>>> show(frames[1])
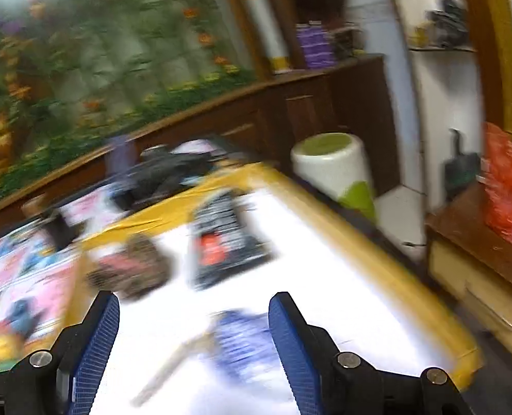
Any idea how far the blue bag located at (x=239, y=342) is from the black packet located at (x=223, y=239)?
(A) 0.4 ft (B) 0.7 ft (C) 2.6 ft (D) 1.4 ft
(A)

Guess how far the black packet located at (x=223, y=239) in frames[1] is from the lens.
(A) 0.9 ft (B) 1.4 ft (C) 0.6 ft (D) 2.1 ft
(A)

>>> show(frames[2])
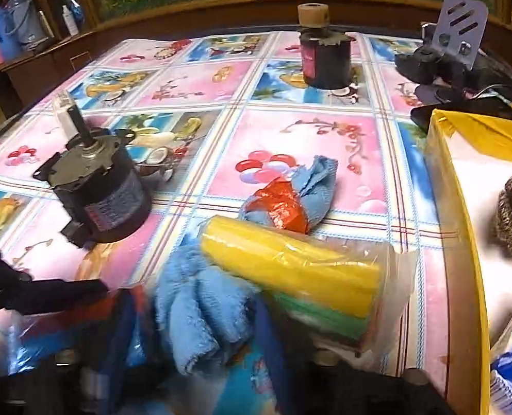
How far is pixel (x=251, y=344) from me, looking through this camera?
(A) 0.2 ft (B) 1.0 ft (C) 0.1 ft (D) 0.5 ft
(D)

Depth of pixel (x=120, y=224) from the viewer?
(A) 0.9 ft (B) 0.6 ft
(B)

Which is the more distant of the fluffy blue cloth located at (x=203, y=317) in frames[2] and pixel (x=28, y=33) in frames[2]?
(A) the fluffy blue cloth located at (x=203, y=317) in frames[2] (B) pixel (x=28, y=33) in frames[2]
(B)

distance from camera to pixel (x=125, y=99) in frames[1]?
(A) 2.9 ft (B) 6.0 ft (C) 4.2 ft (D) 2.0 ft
(C)

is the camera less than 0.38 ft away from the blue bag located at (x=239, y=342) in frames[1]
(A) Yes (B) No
(B)

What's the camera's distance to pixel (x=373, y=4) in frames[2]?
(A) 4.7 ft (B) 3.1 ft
(B)

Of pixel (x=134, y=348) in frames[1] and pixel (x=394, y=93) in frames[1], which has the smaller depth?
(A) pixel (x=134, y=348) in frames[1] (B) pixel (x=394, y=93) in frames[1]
(A)

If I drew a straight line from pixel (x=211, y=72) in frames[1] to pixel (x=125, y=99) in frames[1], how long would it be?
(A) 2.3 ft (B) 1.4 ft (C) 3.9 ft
(B)

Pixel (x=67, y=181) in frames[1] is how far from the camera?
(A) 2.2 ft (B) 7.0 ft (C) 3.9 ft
(C)

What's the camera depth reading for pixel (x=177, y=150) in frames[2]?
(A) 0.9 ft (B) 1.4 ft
(A)

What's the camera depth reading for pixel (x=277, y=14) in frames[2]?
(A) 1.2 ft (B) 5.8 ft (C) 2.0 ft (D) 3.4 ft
(D)

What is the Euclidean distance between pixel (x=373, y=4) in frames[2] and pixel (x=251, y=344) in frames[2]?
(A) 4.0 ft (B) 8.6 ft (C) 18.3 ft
(A)

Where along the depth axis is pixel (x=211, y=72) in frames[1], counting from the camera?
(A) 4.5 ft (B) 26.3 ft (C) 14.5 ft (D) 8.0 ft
(A)

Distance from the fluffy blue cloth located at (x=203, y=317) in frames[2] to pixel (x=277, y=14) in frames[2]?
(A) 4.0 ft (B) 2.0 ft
(A)

